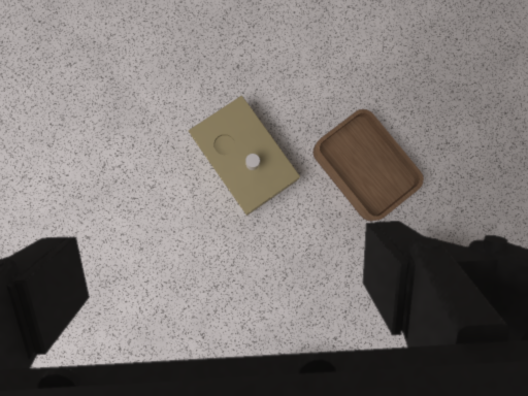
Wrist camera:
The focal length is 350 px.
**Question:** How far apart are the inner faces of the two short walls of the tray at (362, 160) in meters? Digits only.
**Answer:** 0.10

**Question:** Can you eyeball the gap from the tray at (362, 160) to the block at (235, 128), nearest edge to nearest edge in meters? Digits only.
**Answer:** 0.03

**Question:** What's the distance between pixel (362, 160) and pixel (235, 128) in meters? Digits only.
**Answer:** 0.14

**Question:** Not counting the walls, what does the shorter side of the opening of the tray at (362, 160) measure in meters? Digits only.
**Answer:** 0.07

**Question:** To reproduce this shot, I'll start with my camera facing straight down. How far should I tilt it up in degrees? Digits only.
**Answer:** 7

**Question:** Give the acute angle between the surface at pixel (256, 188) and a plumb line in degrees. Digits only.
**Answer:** 90

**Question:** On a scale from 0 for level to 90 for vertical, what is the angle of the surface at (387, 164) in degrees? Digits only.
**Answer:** 0

